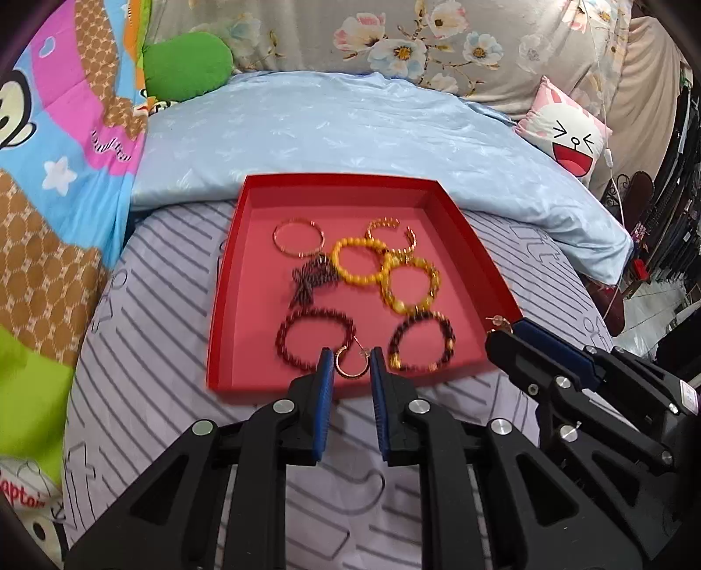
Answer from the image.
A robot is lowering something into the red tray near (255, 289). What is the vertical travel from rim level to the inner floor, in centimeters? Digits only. 4
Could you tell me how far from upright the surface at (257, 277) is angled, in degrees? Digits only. 89
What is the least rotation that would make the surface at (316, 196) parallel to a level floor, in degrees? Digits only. 85
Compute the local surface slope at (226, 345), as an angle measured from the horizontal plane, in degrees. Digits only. 86
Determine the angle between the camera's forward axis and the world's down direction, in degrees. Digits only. 39
